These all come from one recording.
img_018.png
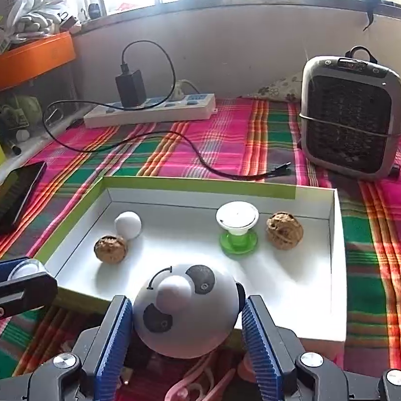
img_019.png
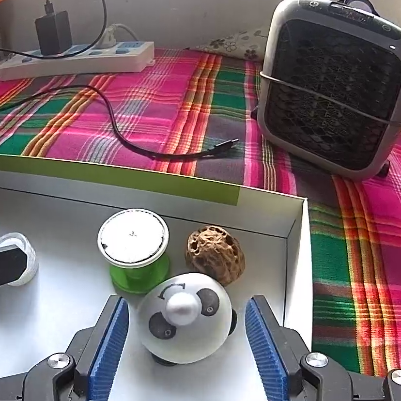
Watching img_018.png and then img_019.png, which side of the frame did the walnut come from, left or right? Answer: Right.
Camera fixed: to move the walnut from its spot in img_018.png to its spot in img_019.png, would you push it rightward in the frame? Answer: No.
